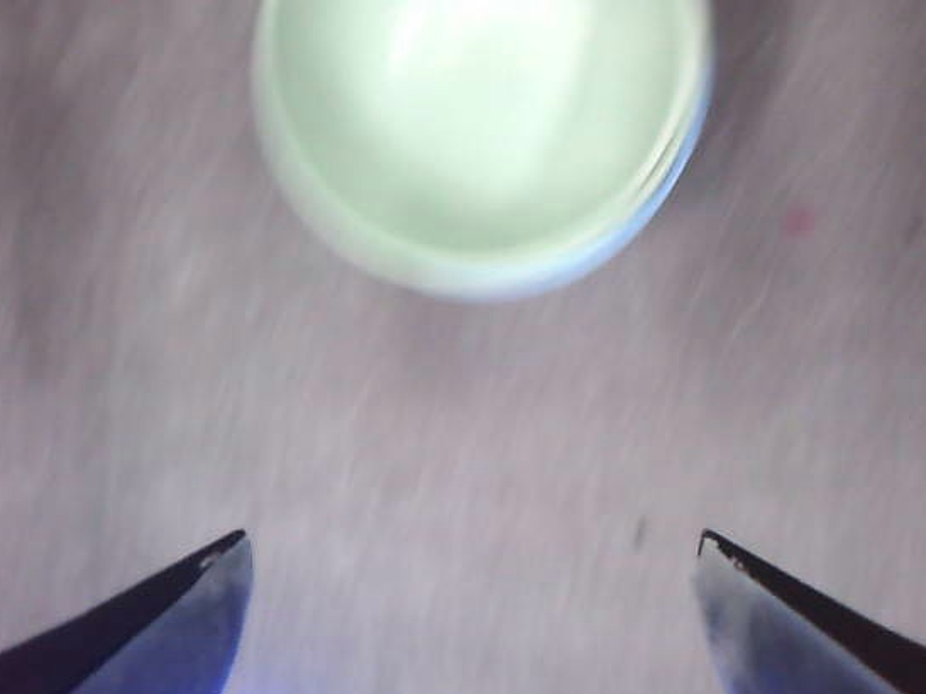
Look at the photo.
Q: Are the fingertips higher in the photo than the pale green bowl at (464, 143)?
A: nope
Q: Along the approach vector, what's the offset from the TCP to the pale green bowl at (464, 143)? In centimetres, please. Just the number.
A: 20.9
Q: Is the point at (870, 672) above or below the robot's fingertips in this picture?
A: below
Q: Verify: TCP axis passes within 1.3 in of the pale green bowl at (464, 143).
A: nope
